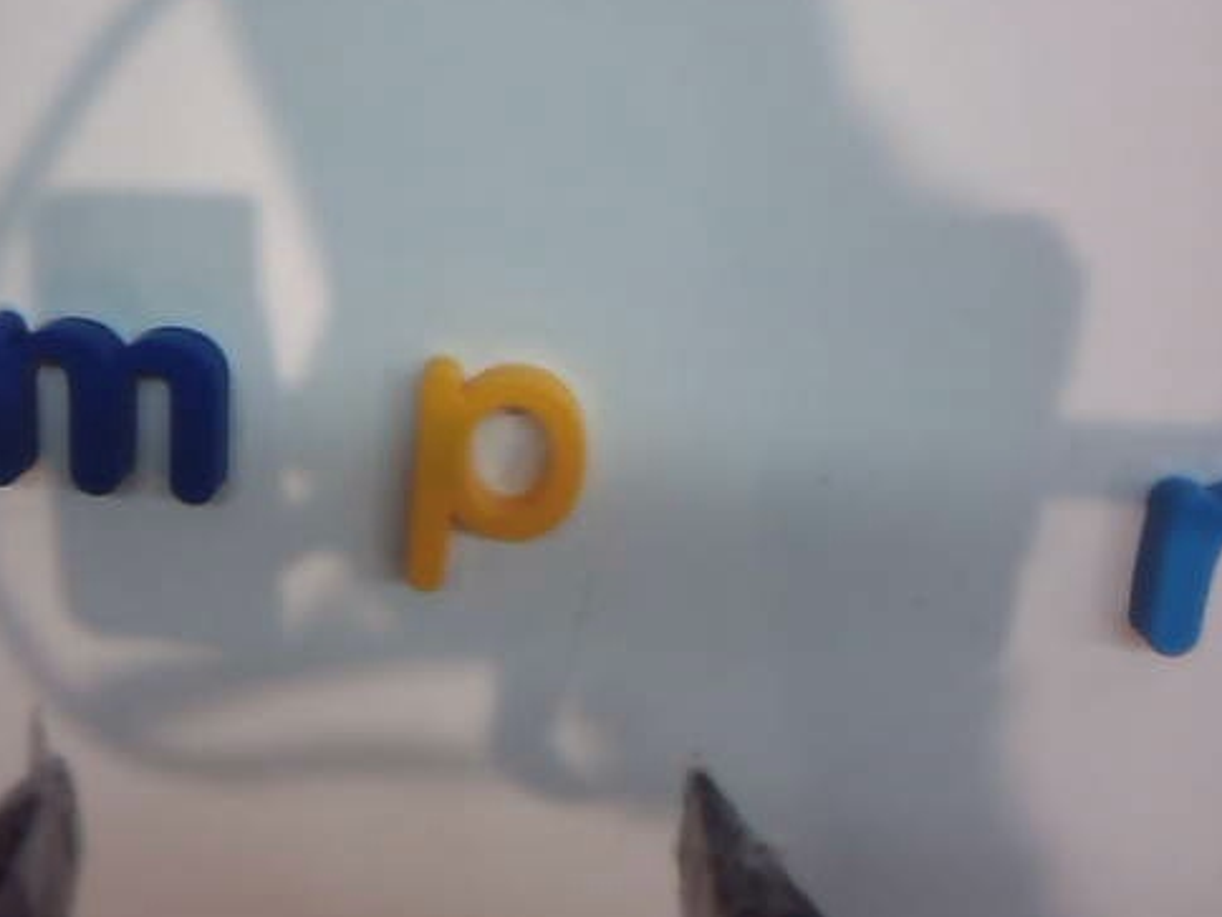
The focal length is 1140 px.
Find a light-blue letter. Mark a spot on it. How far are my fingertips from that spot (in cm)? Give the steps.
Where the fingertips would meet: at (371, 792), depth ~ 9.6 cm
Light-blue letter: at (1195, 551), depth ~ 14.8 cm
Ahead = object depth - fingertip depth = 14.8 - 9.6 = 5.2 cm
Right of the fingertips ~ 10.1 cm
Down from the fingertips ~ -1.1 cm
Distance = sqrt(ahead**2 + right**2 + down**2) = sqrt(5.2**2 + 10.1**2 + (-1.1)**2) = 11.4 cm
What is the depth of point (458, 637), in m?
0.16
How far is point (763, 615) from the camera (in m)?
0.16
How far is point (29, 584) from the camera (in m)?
0.17
